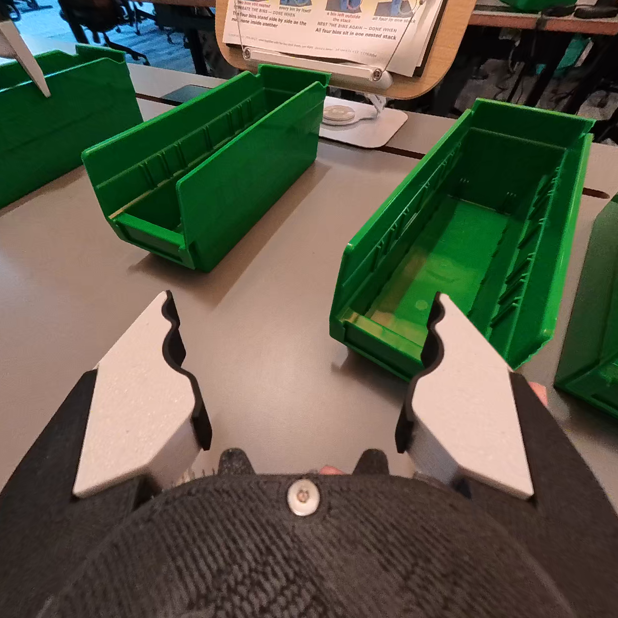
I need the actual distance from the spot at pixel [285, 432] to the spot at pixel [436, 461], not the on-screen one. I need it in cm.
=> 14.6 cm.
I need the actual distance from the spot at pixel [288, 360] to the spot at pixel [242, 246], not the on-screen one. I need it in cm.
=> 15.1 cm.
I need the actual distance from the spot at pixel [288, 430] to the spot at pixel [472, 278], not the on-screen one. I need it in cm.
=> 22.9 cm.
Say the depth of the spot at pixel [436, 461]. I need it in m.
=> 0.064 m.
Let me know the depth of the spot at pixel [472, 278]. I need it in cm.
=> 27.7 cm.
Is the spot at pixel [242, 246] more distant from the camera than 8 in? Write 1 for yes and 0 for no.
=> 1
